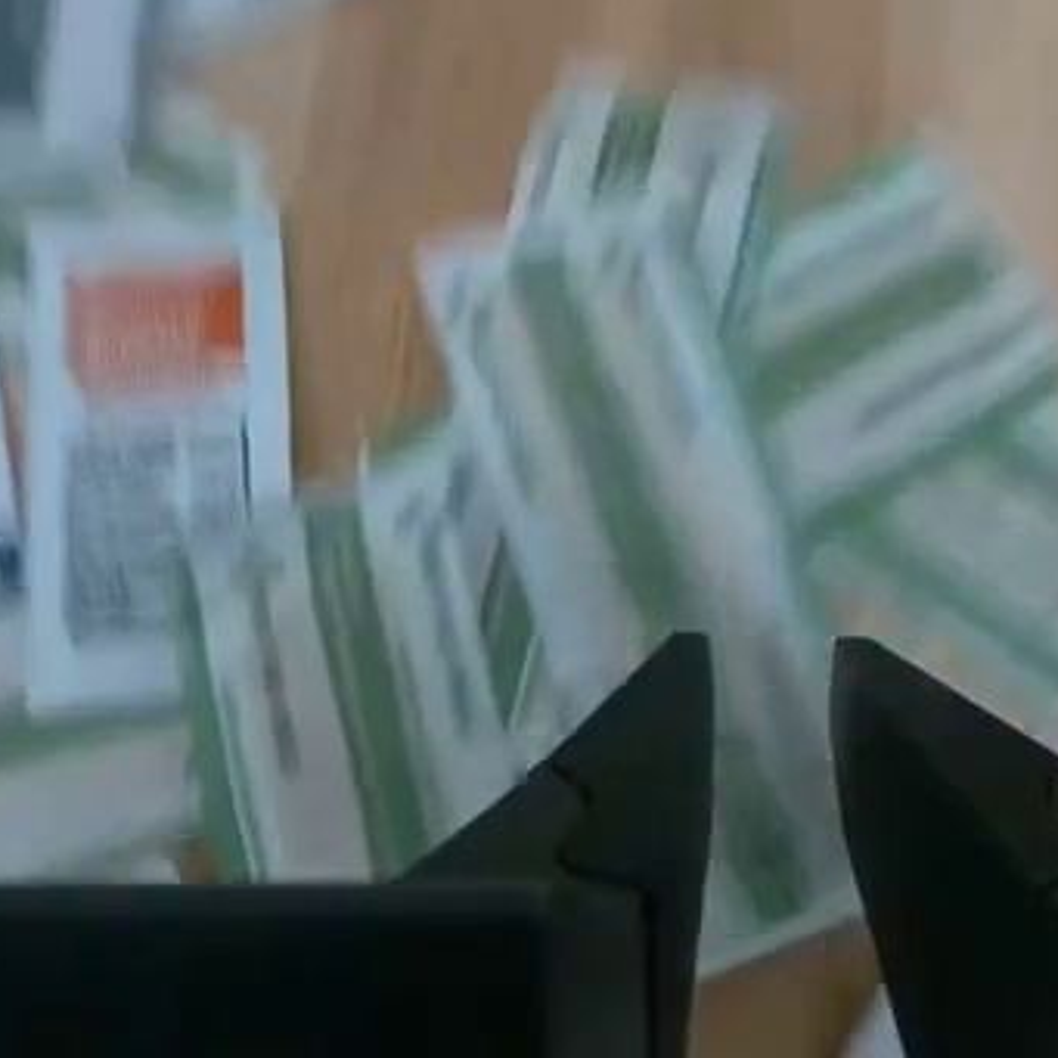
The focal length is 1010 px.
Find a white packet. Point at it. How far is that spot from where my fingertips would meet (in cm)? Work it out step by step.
Where the fingertips would meet: at (776, 671), depth ≈ 10.9 cm
White packet: at (156, 345), depth ≈ 12.4 cm
Forward = object depth - fingertip depth = 12.4 - 10.9 = 1.5 cm
Right of the fingertips ≈ -7.5 cm
Down from the fingertips ≈ -3.8 cm
Straight-line distance = √(forward² + right² + down²) = √(1.5² + (-7.5)² + (-3.8)²) = 8.5 cm
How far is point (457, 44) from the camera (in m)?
0.136
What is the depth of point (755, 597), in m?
0.118
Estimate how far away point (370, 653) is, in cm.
11.5
